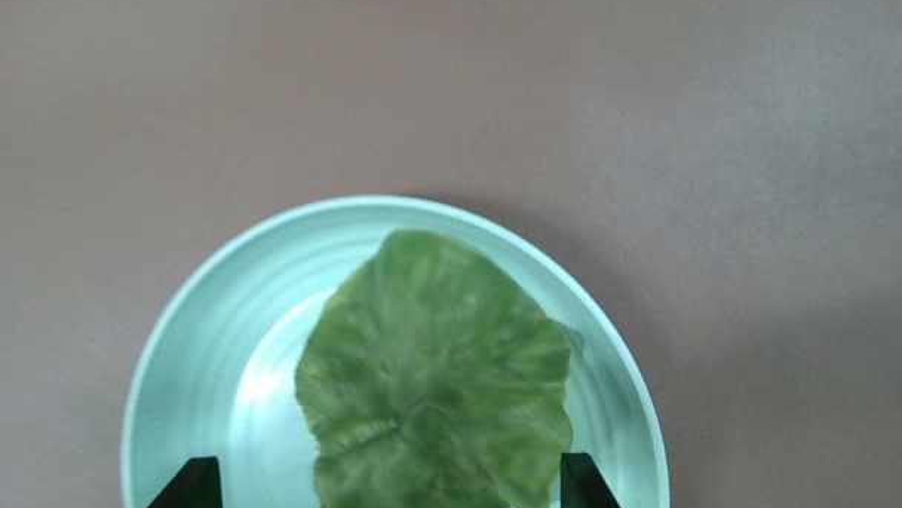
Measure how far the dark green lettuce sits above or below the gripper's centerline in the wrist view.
Up by 0.2 cm.
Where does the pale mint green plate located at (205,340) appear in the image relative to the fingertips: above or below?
Above.
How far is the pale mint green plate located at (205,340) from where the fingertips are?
10.1 cm.
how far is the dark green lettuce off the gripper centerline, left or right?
Right by 1.3 cm.
